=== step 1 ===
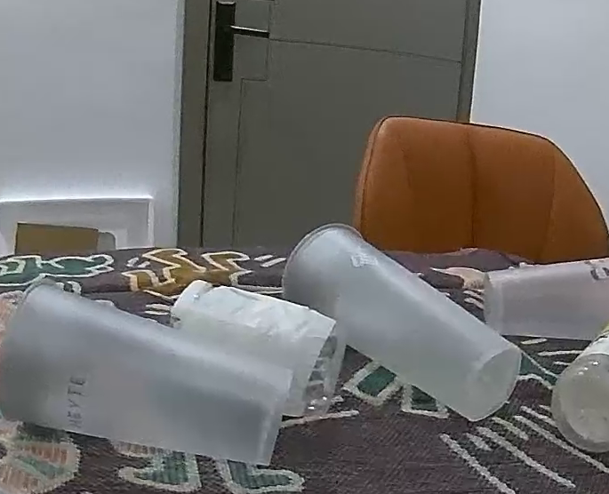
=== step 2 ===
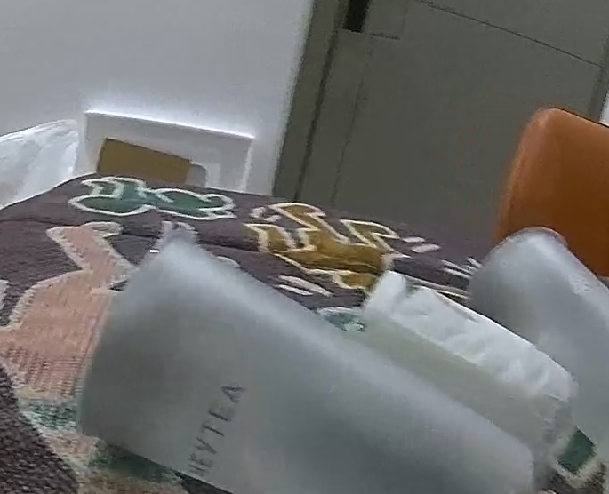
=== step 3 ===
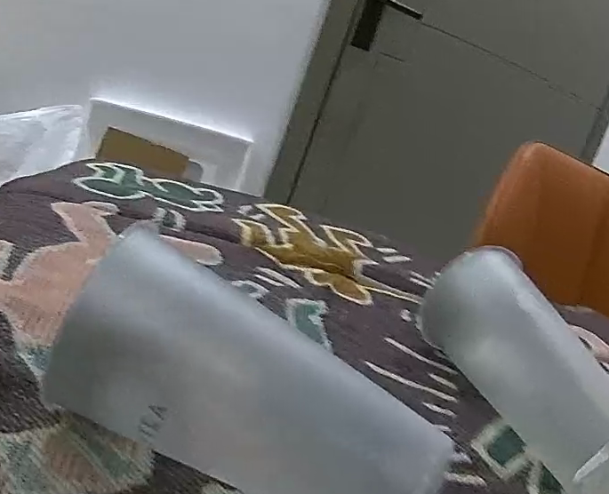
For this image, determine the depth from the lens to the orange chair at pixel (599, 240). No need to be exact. 94 cm
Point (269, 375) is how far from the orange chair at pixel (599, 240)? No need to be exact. 85 cm
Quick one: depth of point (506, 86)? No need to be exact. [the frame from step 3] 176 cm
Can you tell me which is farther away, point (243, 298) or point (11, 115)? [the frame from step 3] Point (11, 115)
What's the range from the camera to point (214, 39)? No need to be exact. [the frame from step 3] 167 cm
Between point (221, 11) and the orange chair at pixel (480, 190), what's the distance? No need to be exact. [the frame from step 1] 102 cm
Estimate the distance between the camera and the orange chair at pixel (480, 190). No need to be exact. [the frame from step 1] 106 cm
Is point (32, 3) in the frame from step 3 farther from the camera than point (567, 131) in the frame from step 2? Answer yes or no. Yes
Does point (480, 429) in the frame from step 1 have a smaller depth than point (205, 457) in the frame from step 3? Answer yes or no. No
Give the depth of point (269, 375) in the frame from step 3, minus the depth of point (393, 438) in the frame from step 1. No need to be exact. -14 cm
